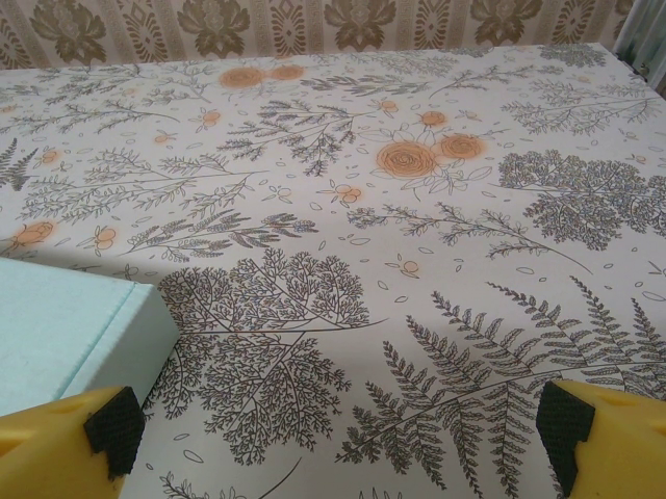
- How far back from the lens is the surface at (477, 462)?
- Around 0.151 m.
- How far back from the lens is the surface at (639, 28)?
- Around 0.393 m.
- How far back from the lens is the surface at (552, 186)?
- Around 0.253 m.
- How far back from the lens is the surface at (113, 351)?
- Around 0.142 m.
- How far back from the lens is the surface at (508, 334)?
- Around 0.186 m.
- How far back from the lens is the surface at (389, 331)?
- Around 0.189 m.
